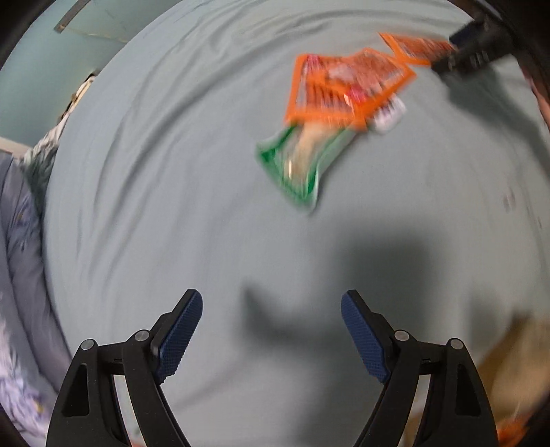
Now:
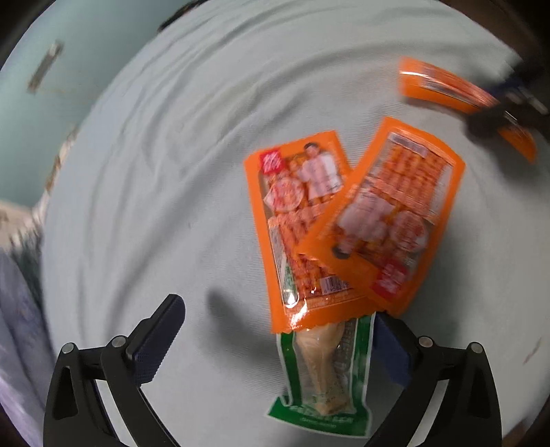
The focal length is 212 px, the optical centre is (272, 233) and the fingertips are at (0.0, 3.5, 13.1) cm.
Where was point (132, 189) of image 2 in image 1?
[196, 61]
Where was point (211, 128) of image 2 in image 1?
[267, 32]
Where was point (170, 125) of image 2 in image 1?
[234, 31]
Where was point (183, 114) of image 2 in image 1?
[245, 26]
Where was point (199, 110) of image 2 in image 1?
[259, 25]
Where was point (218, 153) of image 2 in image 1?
[272, 40]
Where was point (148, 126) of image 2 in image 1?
[214, 32]
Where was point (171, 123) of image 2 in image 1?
[235, 30]
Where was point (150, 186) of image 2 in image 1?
[214, 58]
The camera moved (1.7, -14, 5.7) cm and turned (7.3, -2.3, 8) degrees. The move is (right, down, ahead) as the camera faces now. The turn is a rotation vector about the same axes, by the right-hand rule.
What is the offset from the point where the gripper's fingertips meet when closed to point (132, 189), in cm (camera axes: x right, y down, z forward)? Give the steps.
Match in image 1: (196, 61)
Lens distortion: too large to triangulate
Depth by eye ≈ 16.8 cm
Right of the camera ≈ -13.5 cm
Down from the camera ≈ -4.2 cm
From the fingertips = (right, down, depth) - fingertips = (-13.5, -4.2, 16.8) - (0.0, 3.5, 13.1) = (-13.5, -7.7, 3.7) cm
Would closing now pinch that exact spot? no
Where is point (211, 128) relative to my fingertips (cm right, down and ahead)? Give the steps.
Match in image 1: (267, 32)
Lens distortion: too large to triangulate
Depth by eye ≈ 14.5 cm
Right of the camera ≈ -4.8 cm
Down from the camera ≈ -8.2 cm
From the fingertips = (right, down, depth) - fingertips = (-4.8, -8.2, 14.5) - (0.0, 3.5, 13.1) = (-4.8, -11.7, 1.4) cm
Would closing now pinch that exact spot? no
